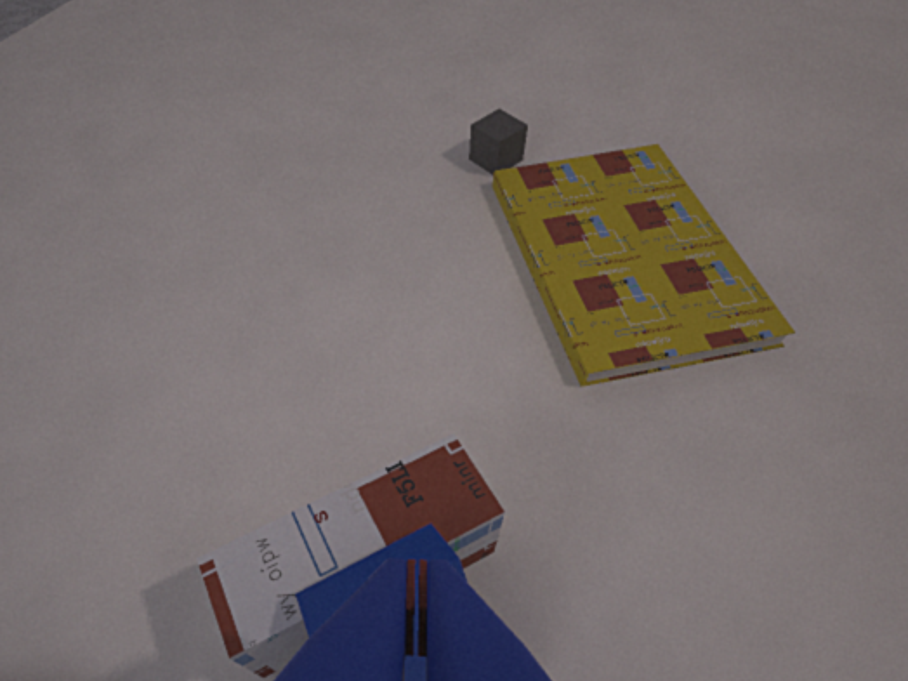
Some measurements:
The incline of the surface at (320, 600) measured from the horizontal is 36°.
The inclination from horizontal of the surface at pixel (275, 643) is 89°.
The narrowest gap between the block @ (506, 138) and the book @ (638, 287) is 0.9 cm.
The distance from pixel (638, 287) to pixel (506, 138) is 14.0 cm.
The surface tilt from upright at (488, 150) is 0°.
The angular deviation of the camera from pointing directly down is 38°.
